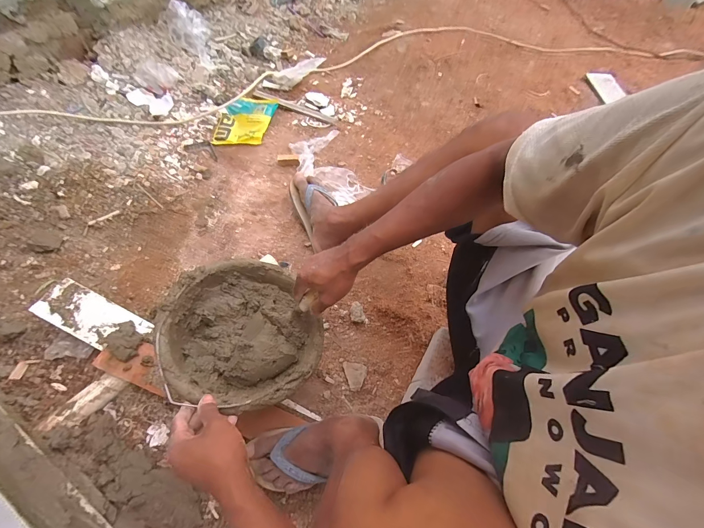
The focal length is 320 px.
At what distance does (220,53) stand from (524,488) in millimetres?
1495

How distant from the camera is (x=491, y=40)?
1197mm

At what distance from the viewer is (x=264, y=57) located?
3.977 ft

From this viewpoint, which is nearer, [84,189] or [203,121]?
[84,189]

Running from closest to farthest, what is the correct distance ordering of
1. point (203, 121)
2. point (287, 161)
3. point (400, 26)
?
point (287, 161) < point (203, 121) < point (400, 26)

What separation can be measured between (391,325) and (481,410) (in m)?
0.419

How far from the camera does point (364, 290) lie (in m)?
0.759

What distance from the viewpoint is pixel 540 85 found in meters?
1.147

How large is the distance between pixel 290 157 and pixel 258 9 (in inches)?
37.36

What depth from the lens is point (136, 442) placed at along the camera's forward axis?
22.15 inches

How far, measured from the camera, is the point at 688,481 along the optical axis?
0.484 ft

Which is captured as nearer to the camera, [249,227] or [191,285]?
[191,285]

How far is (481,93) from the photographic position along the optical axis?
3.590ft

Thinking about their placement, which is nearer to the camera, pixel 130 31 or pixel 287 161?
pixel 287 161

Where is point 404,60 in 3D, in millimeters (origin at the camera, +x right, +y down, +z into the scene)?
(188, -735, 1152)

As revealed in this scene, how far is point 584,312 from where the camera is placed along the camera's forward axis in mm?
240

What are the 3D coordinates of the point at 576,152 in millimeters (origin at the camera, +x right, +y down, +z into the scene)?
(186, -93, 266)

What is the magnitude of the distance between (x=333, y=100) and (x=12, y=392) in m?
1.063

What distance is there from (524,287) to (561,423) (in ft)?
0.828

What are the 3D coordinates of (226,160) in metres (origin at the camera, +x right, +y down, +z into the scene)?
(-0.369, -0.305, 0.939)

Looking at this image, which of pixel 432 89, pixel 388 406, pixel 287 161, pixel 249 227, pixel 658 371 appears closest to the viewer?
pixel 658 371

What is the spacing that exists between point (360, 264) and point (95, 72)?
1.183 m

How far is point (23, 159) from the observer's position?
866 mm
